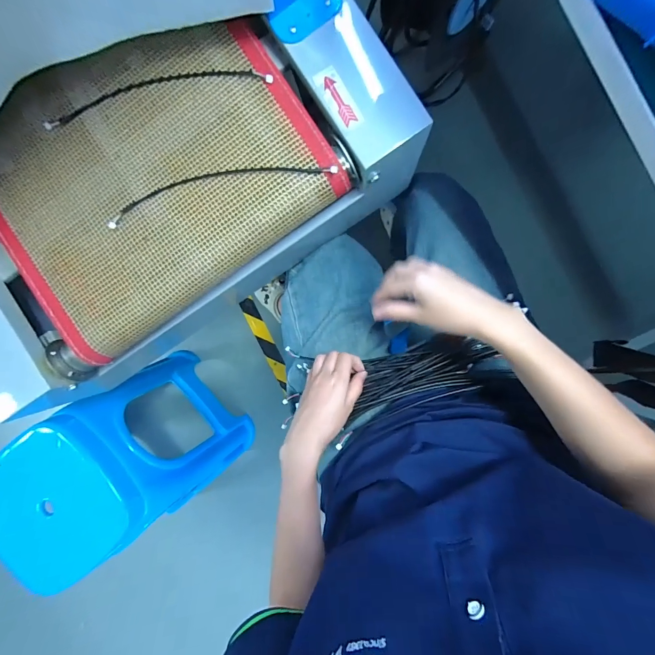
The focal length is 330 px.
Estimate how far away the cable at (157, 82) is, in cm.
39.3
